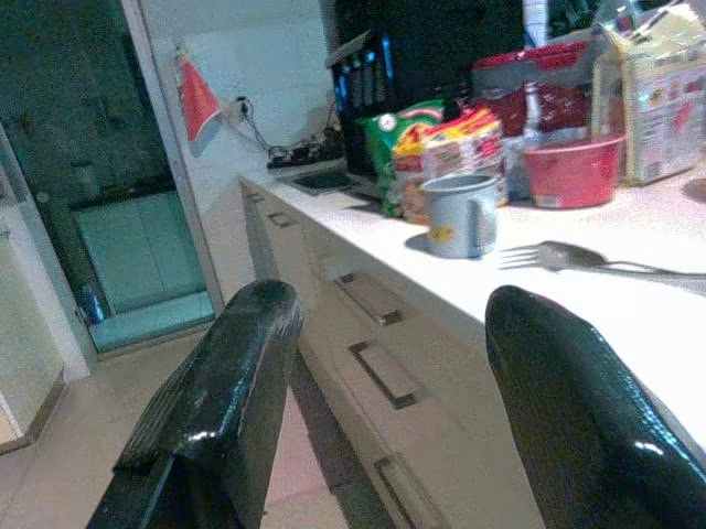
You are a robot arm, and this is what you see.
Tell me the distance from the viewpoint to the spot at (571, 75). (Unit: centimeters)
Close to 67.0 centimeters.

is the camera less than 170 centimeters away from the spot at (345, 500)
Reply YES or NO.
YES.

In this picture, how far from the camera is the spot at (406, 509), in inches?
The camera is 31.3 inches from the spot at (406, 509).

